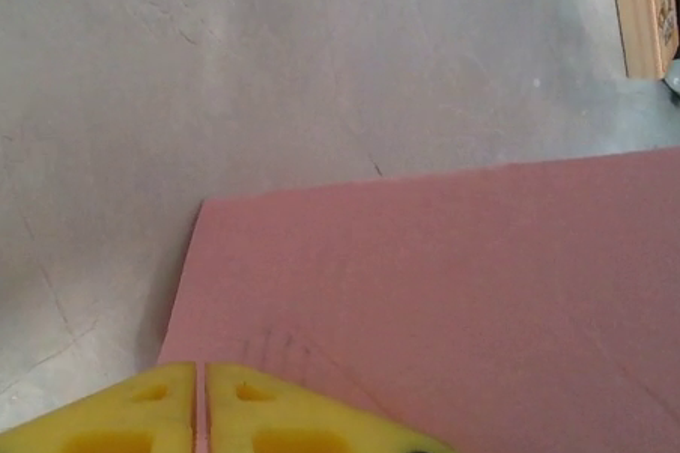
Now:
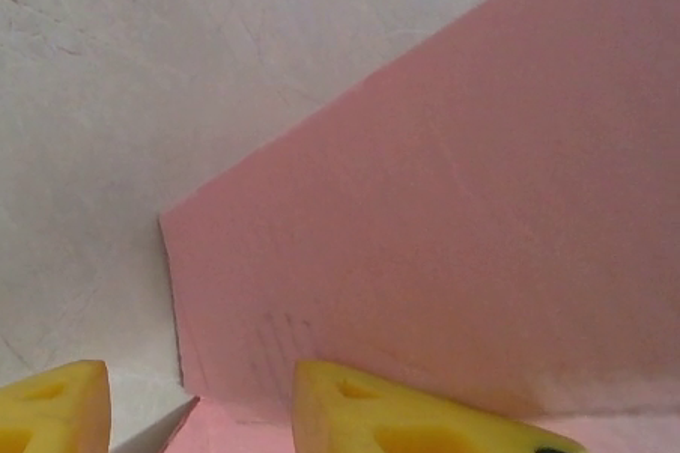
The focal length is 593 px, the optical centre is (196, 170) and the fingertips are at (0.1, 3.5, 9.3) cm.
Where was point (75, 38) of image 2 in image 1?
[196, 27]
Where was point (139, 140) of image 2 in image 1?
[219, 139]
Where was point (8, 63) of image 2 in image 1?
[135, 34]
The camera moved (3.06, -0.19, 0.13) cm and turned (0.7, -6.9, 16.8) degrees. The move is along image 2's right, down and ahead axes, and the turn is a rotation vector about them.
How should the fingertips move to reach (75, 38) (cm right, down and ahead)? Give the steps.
Match in image 1: (196, 27)
Lens distortion: small
Corrected for the turn = (196, 27) rotated by (-0.7, 6.9, -16.8) degrees = (226, 30)
Shift in x = 226 - 75 = 151 px
Pixels from centre = 226 - 196 = 30 px
Depth = (focal length × move right - pixels from centre × move ahead) / shift = (593 × 3.06 - 30 × 0.13) / 151 = (1814.58 - 3.9) / 151 = 1810.68 / 151 = 12.0 cm
Right of the camera = (x - centre x) × depth / focal length = (75 - 196) × 12.0 / 593 = -2.4 cm
Down from the camera = (y - centre y) × depth / focal length = (38 - 170) × 12.0 / 593 = -2.7 cm
Offset = (right, down, depth) - fingertips = (-2.4, -2.7, 12.0) - (0.1, 3.5, 9.3) = (-2.5, -6.2, 2.7) cm
If I closed now, would that point be between the fingertips? no
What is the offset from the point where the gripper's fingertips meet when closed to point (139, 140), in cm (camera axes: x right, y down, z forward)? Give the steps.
Match in image 1: (219, 139)
Lens distortion: small
Corrected for the turn = (219, 139) rotated by (-0.7, 6.9, -16.8) degrees = (281, 130)
Shift in x = 281 - 139 = 142 px
Pixels from centre = 281 - 196 = 85 px
Depth = (focal length × move right - pixels from centre × move ahead) / shift = (593 × 3.06 - 85 × 0.13) / 142 = (1814.58 - 11.05) / 142 = 1803.53 / 142 = 12.7 cm
Right of the camera = (x - centre x) × depth / focal length = (139 - 196) × 12.7 / 593 = -1.2 cm
Down from the camera = (y - centre y) × depth / focal length = (140 - 170) × 12.7 / 593 = -0.6 cm
Offset = (right, down, depth) - fingertips = (-1.2, -0.6, 12.7) - (0.1, 3.5, 9.3) = (-1.3, -4.1, 3.4) cm
If I closed now, would that point be between the fingertips? no
